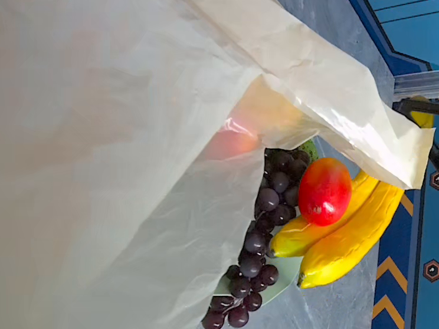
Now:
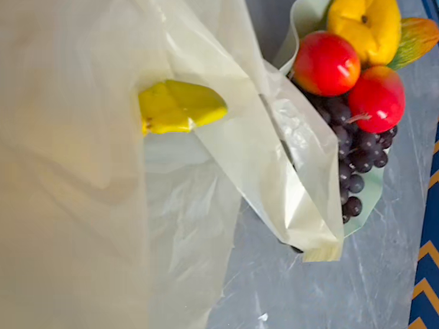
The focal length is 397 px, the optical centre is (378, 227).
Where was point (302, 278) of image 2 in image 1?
out of view
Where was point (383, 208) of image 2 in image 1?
hidden
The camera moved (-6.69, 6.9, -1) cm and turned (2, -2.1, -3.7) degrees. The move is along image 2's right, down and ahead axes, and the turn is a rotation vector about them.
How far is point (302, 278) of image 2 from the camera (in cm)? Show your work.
Match in image 1: out of view, so can't triangulate
Estimated depth ≈ 46.7 cm
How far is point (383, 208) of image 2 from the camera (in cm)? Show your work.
Match in image 1: hidden, so can't triangulate
Estimated depth ≈ 67.2 cm
